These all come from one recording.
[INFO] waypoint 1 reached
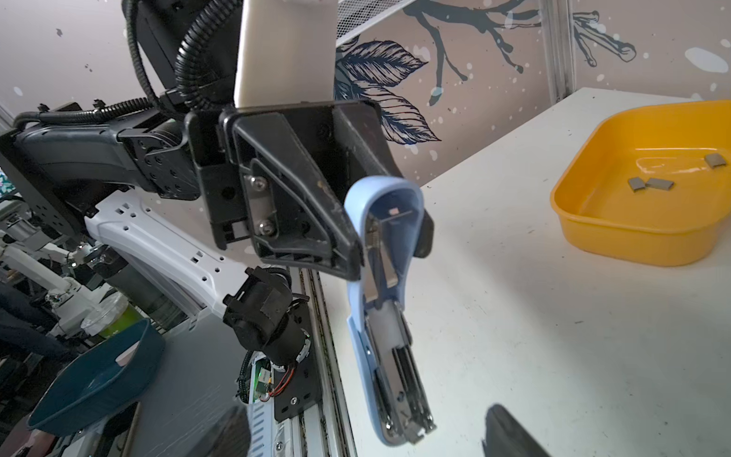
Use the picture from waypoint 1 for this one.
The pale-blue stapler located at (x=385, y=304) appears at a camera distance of five inches.
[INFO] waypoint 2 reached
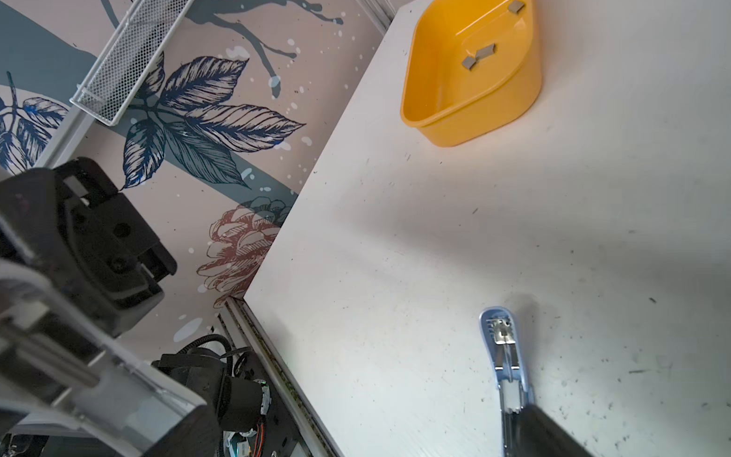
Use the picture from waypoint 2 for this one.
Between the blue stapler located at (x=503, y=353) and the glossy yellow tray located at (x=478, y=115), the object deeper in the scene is the glossy yellow tray.
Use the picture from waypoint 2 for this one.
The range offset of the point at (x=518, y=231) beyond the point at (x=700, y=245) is four inches.
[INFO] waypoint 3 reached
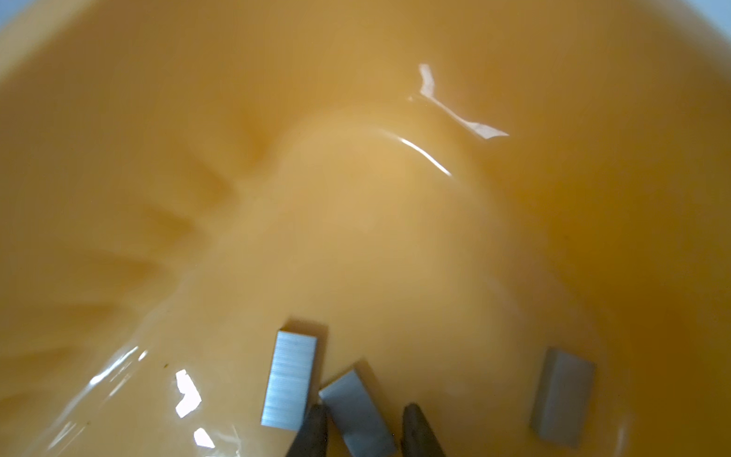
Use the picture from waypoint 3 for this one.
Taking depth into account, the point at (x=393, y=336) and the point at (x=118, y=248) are three inches apart.
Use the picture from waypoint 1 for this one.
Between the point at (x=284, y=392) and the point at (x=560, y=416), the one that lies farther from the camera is the point at (x=284, y=392).
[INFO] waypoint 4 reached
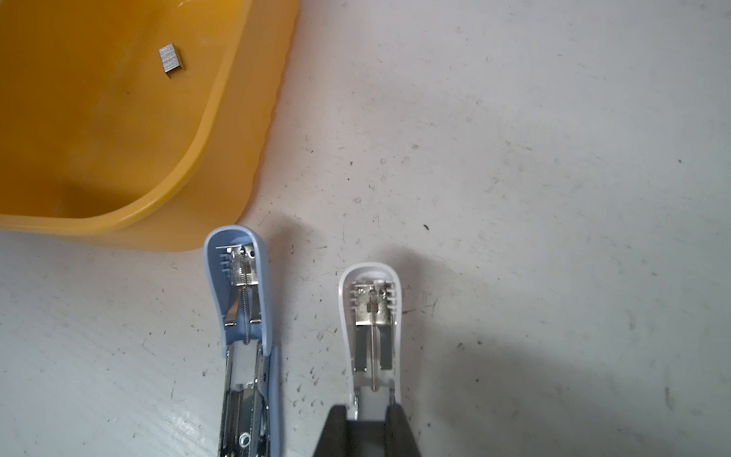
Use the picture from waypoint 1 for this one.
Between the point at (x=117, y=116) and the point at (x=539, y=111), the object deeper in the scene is the point at (x=539, y=111).
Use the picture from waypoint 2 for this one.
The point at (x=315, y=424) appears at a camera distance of fifteen inches.
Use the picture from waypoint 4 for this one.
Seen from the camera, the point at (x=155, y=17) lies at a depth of eleven inches.
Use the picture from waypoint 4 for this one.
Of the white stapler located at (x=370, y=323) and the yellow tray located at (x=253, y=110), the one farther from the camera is the yellow tray.
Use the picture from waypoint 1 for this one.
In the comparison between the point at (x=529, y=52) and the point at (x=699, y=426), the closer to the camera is the point at (x=699, y=426).
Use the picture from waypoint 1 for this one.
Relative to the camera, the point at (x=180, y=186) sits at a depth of ten inches.
